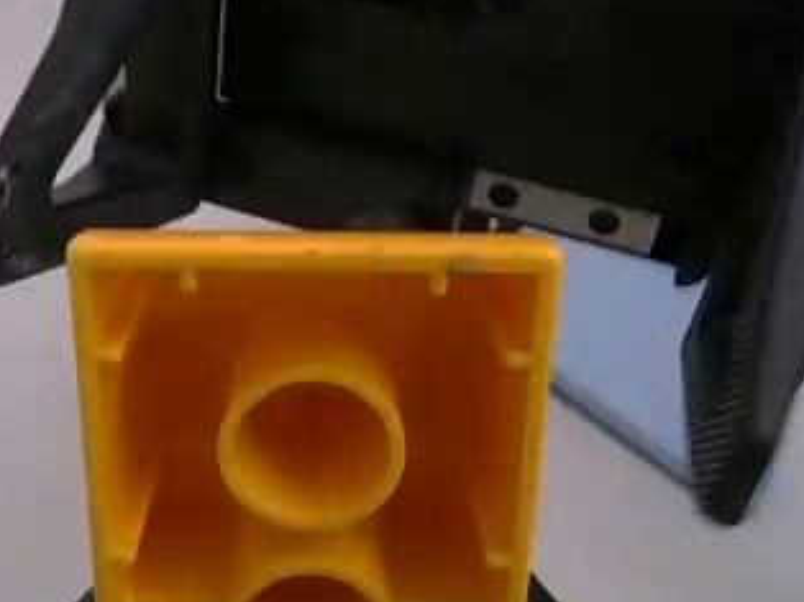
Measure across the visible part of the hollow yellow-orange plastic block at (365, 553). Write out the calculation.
True size ≈ 3.1 cm
Endpoints: (93, 553), (528, 553)
Apparent size = 528 − 93 = 435 px
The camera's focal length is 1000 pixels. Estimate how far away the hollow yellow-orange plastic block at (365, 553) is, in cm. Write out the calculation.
Distance from the camera = focal length × true size ÷ apparent size = 1000 × 3.1 ÷ 435 = 7.1 cm
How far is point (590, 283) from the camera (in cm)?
65.0
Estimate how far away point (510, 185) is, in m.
0.190
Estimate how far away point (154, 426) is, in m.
0.075
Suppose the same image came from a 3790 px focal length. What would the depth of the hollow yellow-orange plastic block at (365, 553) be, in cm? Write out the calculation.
Distance from the camera = focal length × true size ÷ apparent size = 3790 × 3.1 ÷ 435 = 27.0 cm
